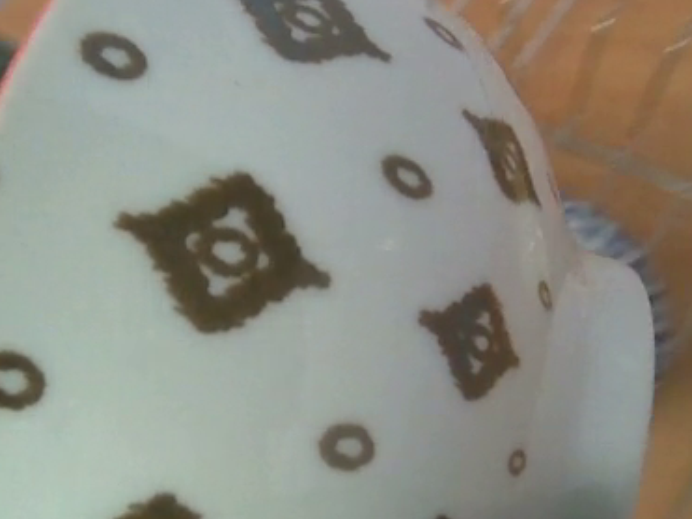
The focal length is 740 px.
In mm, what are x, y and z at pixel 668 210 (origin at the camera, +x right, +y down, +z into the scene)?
(146, -22, 345)

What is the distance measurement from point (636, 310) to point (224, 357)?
0.054m

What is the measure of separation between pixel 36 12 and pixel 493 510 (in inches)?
24.27

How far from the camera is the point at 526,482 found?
7.1cm

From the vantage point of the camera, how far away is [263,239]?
2.19 inches

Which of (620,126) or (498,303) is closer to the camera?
(498,303)

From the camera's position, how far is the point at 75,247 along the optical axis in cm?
5.0

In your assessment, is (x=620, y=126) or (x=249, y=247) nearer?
(x=249, y=247)

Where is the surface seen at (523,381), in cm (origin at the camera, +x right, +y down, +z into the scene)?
(1.7, 1.2, 7.0)

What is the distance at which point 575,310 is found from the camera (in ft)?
0.265

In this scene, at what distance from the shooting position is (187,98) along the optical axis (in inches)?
2.26

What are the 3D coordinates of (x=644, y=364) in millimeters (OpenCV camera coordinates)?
(33, 12, 84)

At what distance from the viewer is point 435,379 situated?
0.062 metres

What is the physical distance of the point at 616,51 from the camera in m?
0.391

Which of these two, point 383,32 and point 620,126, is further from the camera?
point 620,126

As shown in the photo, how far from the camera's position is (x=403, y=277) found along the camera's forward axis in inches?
2.42

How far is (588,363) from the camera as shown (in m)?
0.081

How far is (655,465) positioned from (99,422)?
297 mm

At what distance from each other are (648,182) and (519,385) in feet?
1.029

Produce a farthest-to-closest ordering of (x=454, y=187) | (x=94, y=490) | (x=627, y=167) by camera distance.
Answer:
(x=627, y=167)
(x=454, y=187)
(x=94, y=490)

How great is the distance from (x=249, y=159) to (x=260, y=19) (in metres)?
0.015

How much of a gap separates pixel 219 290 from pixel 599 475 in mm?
49

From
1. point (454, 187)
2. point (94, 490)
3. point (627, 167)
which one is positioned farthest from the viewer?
point (627, 167)
